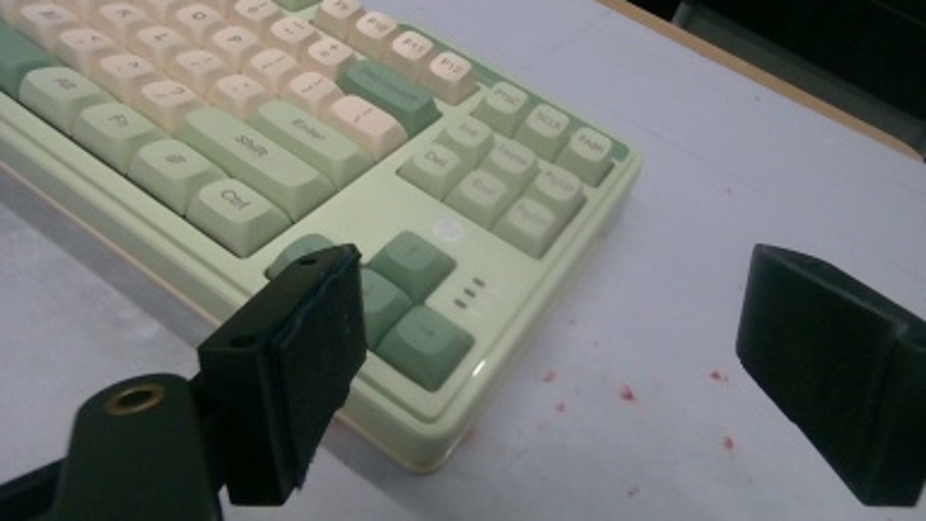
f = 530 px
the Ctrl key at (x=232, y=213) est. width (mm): 16
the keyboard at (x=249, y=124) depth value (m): 0.174
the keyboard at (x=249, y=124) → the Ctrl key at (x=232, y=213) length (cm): 4.5
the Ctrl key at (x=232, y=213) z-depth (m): 0.145
